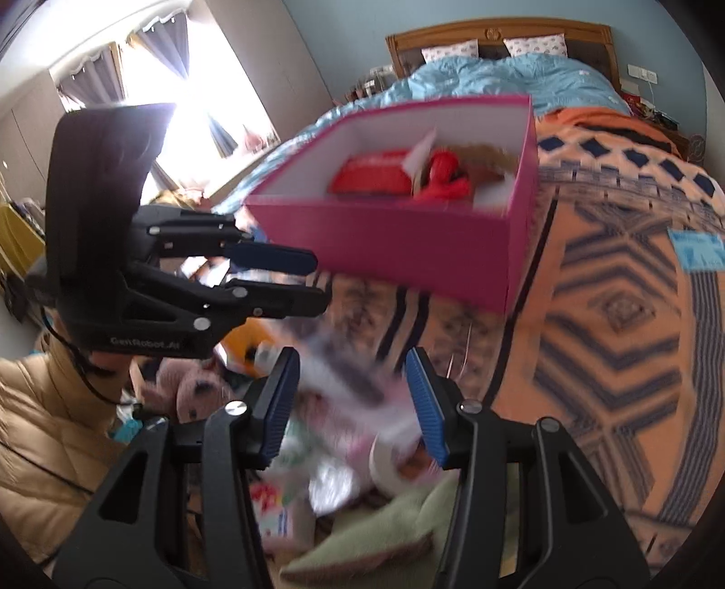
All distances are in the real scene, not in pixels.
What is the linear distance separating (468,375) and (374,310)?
110mm

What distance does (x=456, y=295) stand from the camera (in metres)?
0.21

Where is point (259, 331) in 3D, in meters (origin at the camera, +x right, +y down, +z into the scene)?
(-0.084, 0.043, 0.242)

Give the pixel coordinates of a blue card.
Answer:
(698, 249)

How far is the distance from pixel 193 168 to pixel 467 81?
2243mm

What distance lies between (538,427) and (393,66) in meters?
2.61

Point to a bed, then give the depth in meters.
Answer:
[499, 77], 0.963 meters

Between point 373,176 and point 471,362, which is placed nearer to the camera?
point 471,362

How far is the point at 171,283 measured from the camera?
0.11 metres

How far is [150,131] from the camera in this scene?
9.5cm

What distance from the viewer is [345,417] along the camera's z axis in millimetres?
182

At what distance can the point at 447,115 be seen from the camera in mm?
305

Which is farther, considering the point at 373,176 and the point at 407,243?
the point at 373,176

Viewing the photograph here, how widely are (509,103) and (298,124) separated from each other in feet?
8.67

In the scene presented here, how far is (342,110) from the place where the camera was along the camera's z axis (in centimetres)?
138.5

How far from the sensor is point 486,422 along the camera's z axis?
67mm

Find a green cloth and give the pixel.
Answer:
(394,530)

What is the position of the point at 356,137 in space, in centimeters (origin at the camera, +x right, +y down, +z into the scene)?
(0.8, -24.6, 42.3)

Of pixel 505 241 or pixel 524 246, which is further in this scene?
pixel 524 246

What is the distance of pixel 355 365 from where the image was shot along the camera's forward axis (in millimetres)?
215
